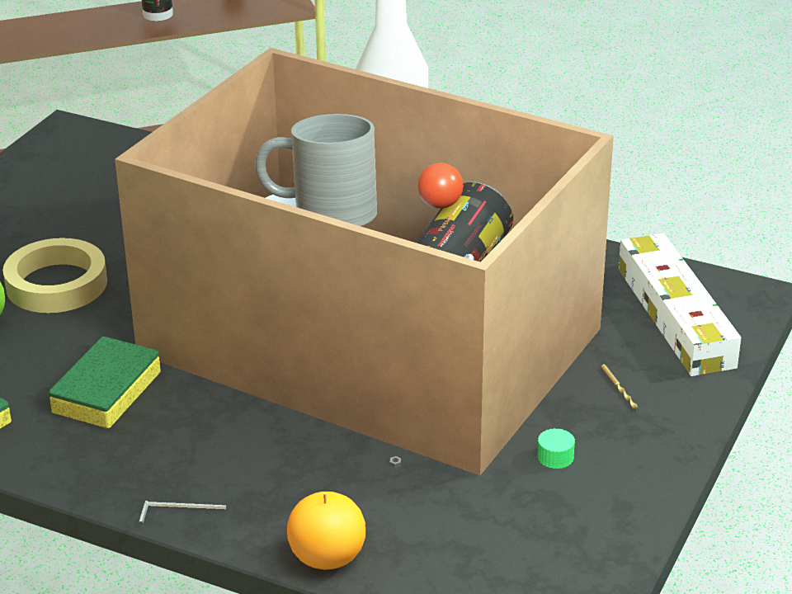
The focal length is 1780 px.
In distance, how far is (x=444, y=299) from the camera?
59.39 inches

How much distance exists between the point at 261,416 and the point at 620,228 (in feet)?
5.136

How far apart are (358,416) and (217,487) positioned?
14.7 cm

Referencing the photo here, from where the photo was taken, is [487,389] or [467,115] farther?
[467,115]

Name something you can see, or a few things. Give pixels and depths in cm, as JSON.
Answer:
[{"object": "mug", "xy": [328, 167], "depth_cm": 160.7}]

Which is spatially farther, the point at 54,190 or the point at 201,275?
the point at 54,190

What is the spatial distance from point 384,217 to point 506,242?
0.352m

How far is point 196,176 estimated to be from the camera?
1.740 metres

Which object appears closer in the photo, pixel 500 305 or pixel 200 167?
pixel 500 305

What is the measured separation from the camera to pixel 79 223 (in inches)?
76.82

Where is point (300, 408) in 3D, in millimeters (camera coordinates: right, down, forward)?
(-89, 105, 1669)

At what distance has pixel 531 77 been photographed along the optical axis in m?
3.599

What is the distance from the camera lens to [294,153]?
1628 mm

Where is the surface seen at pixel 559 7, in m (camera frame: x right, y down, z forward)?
(0.356, -0.628, 3.871)

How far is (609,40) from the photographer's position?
3736mm

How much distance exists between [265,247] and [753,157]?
1.920m

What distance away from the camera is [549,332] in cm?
165.1

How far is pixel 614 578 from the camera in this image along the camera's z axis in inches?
58.36
